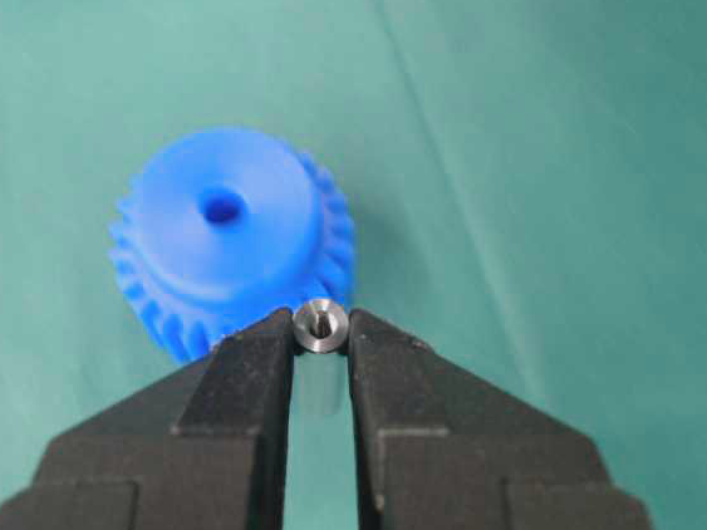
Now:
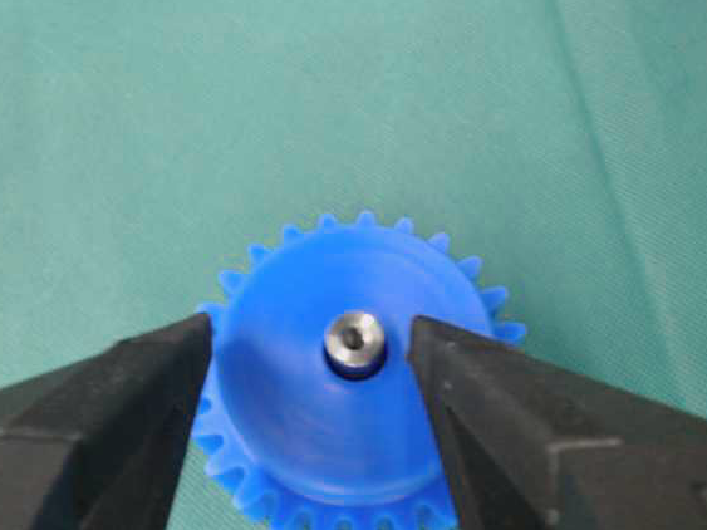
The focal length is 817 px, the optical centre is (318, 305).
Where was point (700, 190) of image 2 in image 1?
[483, 105]
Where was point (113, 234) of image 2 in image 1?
[61, 166]
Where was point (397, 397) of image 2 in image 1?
[251, 224]
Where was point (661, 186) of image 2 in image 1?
[456, 105]
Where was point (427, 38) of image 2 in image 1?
[286, 18]
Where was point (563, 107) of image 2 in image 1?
[385, 58]
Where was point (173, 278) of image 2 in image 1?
[106, 192]
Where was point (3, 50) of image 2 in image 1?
out of view
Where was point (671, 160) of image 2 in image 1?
[463, 87]
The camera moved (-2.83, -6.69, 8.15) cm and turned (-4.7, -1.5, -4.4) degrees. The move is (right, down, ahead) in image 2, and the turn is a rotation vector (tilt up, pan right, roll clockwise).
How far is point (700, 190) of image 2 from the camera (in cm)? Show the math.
Match in image 1: (483, 105)
Lens distortion: small
Corrected for the turn = (483, 105) rotated by (4.7, 1.5, 4.4) degrees = (527, 46)
Disparity in x = 527 - 700 = -173 px
Pixels from centre = 527 - 318 = 209 px
Depth = (focal length × move right - pixels from centre × move ahead) / disparity = (817 × (-2.83) - 209 × 8.15) / (-173) = (-2312.11 - 1703.35) / (-173) = -4015.46 / (-173) = 23.2 cm
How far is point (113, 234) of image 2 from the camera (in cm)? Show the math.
Match in image 1: (61, 166)
Lens distortion: small
Corrected for the turn = (61, 166) rotated by (4.7, 1.5, 4.4) degrees = (94, 78)
Disparity in y = 78 - 234 = -156 px
Pixels from centre = 78 - 305 = -227 px
Depth = (focal length × move down - pixels from centre × move ahead) / disparity = (817 × (-6.69) - (-227) × 8.15) / (-156) = (-5465.73 - (-1850.05)) / (-156) = -3615.68 / (-156) = 23.2 cm
